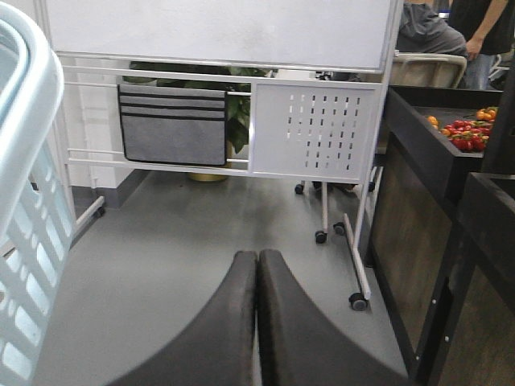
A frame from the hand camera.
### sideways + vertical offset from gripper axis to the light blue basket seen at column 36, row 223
12.5 centimetres left, then 3.5 centimetres down.

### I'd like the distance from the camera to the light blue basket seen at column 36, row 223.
Roughly 23.3 centimetres.

